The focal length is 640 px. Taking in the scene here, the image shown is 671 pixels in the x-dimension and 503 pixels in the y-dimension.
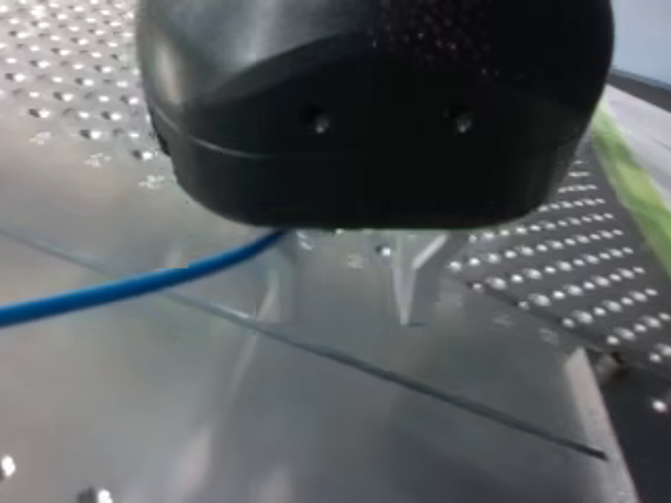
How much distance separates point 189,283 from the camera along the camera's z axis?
7.47 inches

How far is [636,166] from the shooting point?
0.512m

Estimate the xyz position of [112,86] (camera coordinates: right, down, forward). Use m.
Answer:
(-0.097, -0.071, 0.276)

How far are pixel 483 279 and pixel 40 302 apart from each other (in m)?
0.170

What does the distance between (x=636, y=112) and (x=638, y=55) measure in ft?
0.709

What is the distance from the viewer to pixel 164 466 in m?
0.136

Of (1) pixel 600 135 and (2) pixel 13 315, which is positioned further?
(1) pixel 600 135

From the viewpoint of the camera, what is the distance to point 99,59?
293 millimetres

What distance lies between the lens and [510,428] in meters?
0.194

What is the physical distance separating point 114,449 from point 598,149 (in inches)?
18.42

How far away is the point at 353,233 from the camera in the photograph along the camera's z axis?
0.832 ft

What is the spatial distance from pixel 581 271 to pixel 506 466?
15.5 cm

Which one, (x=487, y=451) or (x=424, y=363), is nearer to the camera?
(x=487, y=451)

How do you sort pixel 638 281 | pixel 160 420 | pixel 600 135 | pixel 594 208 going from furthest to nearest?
1. pixel 600 135
2. pixel 594 208
3. pixel 638 281
4. pixel 160 420

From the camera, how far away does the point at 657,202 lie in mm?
453

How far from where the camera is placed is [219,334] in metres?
0.176

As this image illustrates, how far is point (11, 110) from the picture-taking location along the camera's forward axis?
22.9 cm

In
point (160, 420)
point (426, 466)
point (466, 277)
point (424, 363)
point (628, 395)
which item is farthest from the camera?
point (466, 277)

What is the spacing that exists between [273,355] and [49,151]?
0.362 feet

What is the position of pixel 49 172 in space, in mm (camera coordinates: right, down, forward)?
(-94, -26, 207)

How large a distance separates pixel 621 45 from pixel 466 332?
2.690ft

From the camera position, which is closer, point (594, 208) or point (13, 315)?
point (13, 315)

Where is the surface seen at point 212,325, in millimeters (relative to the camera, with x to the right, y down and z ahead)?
(-35, 21, 178)
